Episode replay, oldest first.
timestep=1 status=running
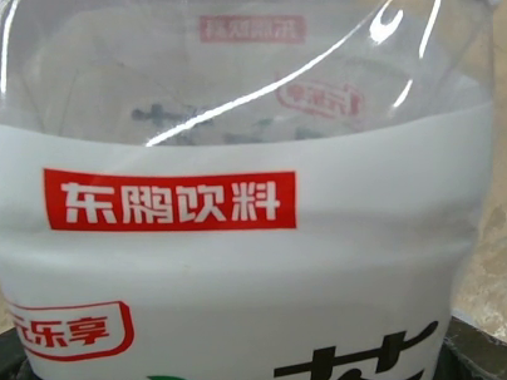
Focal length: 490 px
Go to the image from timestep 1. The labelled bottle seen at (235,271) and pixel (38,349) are 3 centimeters apart.
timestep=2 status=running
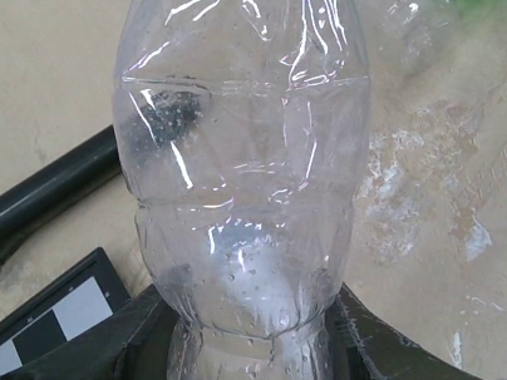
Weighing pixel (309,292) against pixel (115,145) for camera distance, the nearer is pixel (309,292).
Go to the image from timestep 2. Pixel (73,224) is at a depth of 38 centimeters.
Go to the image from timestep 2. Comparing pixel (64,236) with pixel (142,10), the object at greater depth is pixel (64,236).
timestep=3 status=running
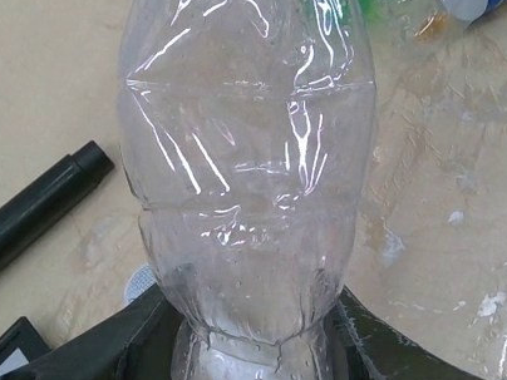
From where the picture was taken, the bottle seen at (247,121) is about 9 centimeters away.
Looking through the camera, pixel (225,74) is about 9 centimeters away.
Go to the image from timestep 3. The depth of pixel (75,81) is 44 centimeters.
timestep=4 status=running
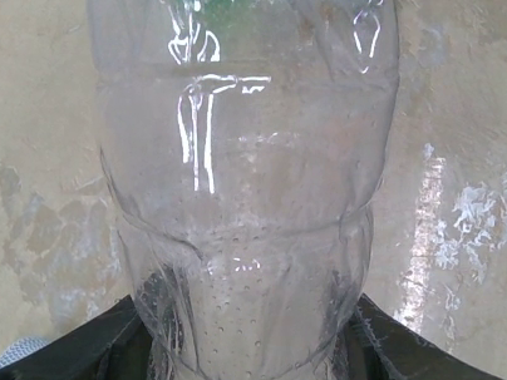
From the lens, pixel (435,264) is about 28 centimeters away.
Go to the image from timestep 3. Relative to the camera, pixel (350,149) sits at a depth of 10 centimeters.
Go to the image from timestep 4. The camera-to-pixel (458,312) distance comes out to 28 centimeters.
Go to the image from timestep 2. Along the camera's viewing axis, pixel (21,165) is 42 centimeters out.
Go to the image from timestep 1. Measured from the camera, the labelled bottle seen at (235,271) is 6 centimeters away.
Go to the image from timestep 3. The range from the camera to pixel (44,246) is 38 centimeters.
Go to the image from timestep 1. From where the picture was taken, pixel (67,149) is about 5 centimeters away.
